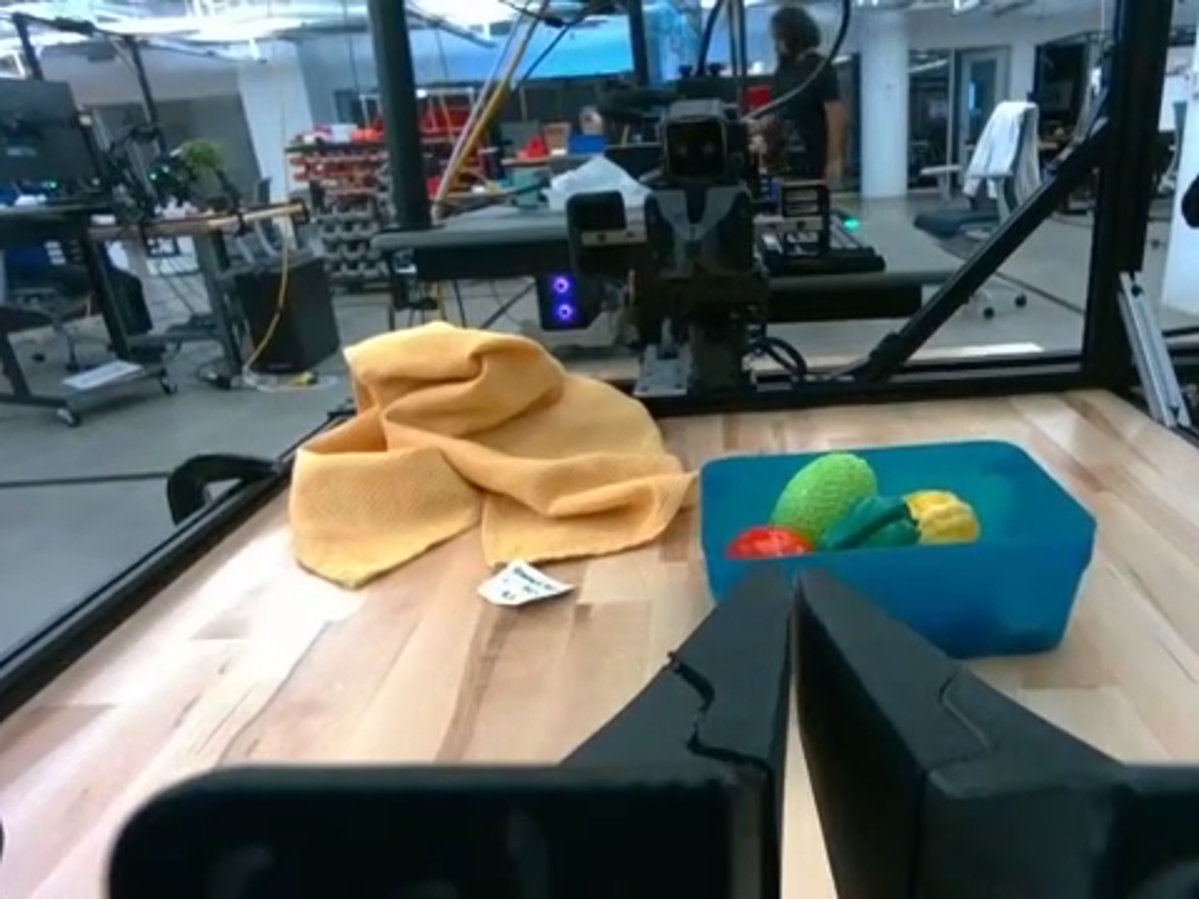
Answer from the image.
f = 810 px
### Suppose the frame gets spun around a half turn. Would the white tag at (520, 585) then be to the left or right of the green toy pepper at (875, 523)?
right

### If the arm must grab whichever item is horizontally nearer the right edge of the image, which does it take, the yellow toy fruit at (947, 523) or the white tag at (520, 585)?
the yellow toy fruit

